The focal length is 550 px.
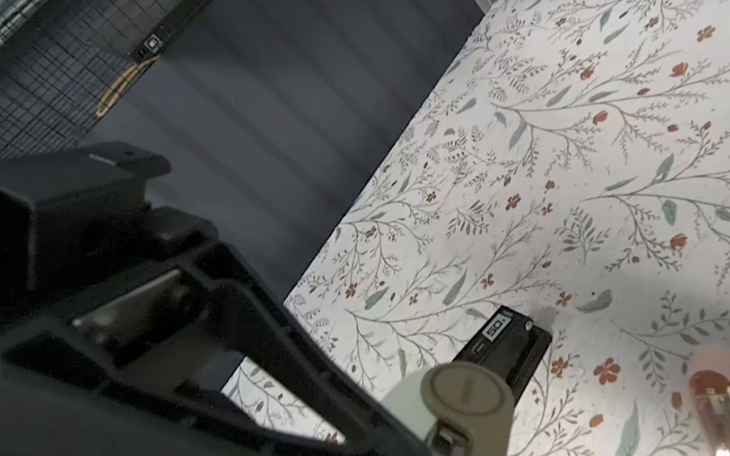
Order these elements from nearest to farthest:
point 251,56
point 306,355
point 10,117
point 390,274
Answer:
point 306,355, point 390,274, point 10,117, point 251,56

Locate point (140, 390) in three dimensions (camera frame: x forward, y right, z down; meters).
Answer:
(0.112, -0.039, 0.028)

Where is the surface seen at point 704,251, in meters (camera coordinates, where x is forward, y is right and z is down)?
(0.304, 0.211, 0.014)

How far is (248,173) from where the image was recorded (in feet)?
2.39

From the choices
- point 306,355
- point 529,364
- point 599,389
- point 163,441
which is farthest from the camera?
point 529,364

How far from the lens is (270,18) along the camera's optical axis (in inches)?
28.28

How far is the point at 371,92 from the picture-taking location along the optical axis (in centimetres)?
78.3

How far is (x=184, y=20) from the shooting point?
0.54 meters

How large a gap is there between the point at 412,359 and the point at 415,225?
161mm

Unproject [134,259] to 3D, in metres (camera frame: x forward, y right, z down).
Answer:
(0.148, -0.053, 0.007)

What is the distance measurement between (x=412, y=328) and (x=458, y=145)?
224 mm

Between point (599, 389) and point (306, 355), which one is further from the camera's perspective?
point (599, 389)

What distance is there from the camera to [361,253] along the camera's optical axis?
0.63 m

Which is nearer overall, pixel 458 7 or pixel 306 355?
pixel 306 355

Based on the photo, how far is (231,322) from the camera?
0.15 m

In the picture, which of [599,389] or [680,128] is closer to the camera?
[599,389]

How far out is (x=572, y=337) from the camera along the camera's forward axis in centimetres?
34.7

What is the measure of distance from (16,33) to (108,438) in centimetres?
60.8

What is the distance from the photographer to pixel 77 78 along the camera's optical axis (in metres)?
0.64

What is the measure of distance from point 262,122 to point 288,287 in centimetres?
20.2

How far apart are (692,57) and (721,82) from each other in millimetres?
49

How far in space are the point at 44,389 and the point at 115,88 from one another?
505 mm

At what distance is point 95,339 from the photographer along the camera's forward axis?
120 mm
